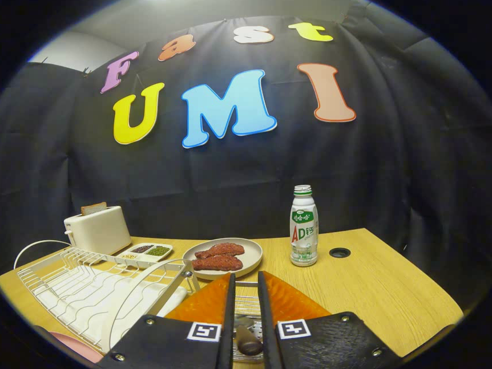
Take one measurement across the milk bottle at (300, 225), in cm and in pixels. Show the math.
True size ~ 6.1 cm
Edges: (289, 225), (318, 225)
Size in the image = 318 - 289 = 29 px
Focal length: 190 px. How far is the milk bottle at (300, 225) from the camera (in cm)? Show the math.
Depth = focal length * true size / size in the image = 190 * 6.1 / 29 = 40.0 cm
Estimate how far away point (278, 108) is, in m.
0.544
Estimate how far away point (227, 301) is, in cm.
9.8
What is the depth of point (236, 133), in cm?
58.1
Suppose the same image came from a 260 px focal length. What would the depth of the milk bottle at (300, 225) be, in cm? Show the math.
Depth = focal length * true size / size in the image = 260 * 6.1 / 29 = 54.7 cm
